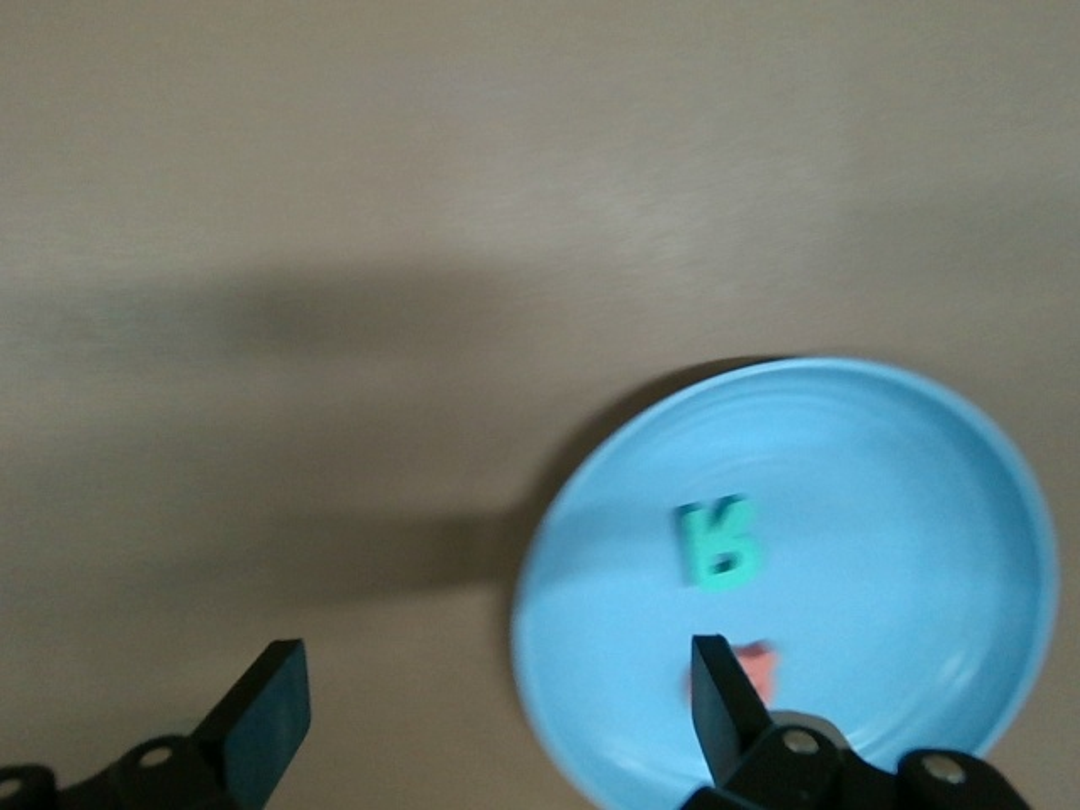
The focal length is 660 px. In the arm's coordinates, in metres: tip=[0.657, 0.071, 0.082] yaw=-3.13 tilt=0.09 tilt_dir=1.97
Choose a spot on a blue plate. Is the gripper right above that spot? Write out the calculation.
Blue plate: pixel (901, 594)
Going straight down, the gripper lands at: (505, 521)
Error right in the picture ≈ 0.157 m
Error up in the picture ≈ -0.035 m
Picture right, in the arm's axes = (cos(yaw), sin(yaw)) = (cos(-3.13), sin(-3.13)) = (-1.000, -0.012)
Picture up, in the arm's axes = (-sin(yaw), cos(yaw)) = (0.012, -1.000)
Move = error right × picture right + error up × picture up = 0.157 × (-1.000, -0.012) + (-0.035) × (0.012, -1.000) = (-0.157, 0.033) m
New position = tip + move = (0.657, 0.071) + (-0.157, 0.033) = (0.500, 0.104) m
Length of the move = √((-0.157)² + 0.033²) = 0.160 m
Lined up (within 0.02 m)? 0.160 ≥ 0.02, so no
